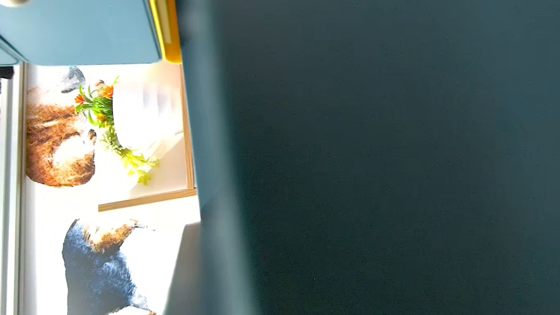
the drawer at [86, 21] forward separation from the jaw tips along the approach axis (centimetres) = 7.4
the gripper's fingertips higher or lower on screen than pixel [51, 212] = lower
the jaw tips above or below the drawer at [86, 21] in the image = below
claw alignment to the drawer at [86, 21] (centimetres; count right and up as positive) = -10.0, +6.9
